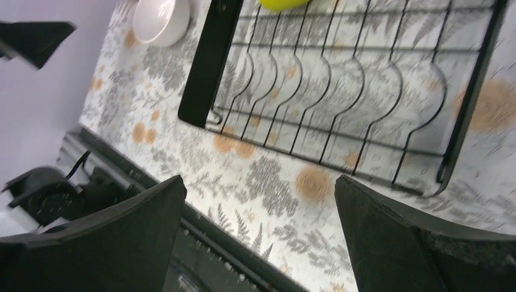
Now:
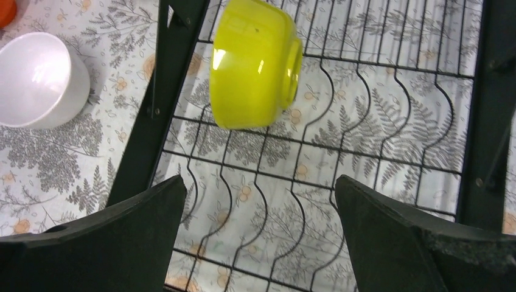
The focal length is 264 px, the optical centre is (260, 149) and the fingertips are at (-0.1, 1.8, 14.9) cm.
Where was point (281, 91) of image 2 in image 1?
out of view
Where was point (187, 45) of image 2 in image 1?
out of view
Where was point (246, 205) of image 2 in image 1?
[292, 80]
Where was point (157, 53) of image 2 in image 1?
out of view
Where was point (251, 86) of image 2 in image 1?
out of view
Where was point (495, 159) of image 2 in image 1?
out of view
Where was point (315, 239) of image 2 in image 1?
[346, 100]
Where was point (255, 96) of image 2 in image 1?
out of view
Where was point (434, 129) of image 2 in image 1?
out of view
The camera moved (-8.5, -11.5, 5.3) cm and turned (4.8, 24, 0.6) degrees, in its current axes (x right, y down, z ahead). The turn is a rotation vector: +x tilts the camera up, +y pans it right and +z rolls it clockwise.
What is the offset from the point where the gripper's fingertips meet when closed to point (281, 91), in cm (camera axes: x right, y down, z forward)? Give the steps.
Match in image 1: out of view, so can't triangulate
Depth by eye ≈ 19.8 cm
Right of the camera = (x − centre x) × depth ÷ focal length = (281 − 260) × 19.8 ÷ 264 = 1.6 cm
Down from the camera = (y − centre y) × depth ÷ focal length = (91 − 149) × 19.8 ÷ 264 = -4.4 cm
Offset = (right, down, depth) − fingertips = (1.6, -4.4, 19.8) − (-0.1, 1.8, 14.9) = (1.7, -6.2, 4.9) cm
Would closing now pinch that exact spot? no
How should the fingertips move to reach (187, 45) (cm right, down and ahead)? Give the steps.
Match in image 1: out of view, so can't triangulate
Depth by eye ≈ 27.3 cm
Right of the camera = (x − centre x) × depth ÷ focal length = (187 − 260) × 27.3 ÷ 264 = -7.5 cm
Down from the camera = (y − centre y) × depth ÷ focal length = (45 − 149) × 27.3 ÷ 264 = -10.8 cm
Offset = (right, down, depth) − fingertips = (-7.5, -10.8, 27.3) − (-0.1, 1.8, 14.9) = (-7.4, -12.6, 12.4) cm
Would closing now pinch that exact spot? no
